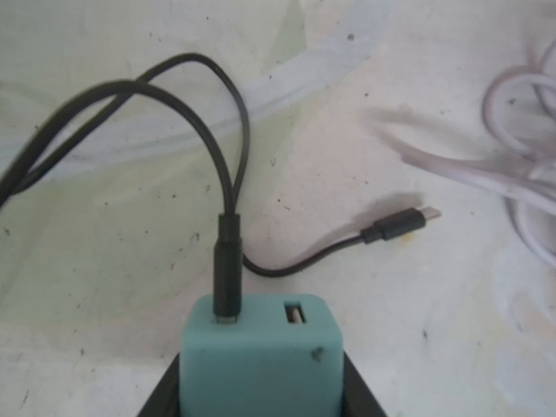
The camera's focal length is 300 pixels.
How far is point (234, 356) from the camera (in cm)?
6.9
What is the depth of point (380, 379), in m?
0.120
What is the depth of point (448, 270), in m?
0.123
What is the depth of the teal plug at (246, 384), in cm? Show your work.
Actual size ~ 3.9 cm
Edges: (179, 384), (343, 384)
Size in pixels = 343 - 179 = 164 px
Depth = focal length * actual size / size in pixels = 300 * 3.9 / 164 = 7.1 cm
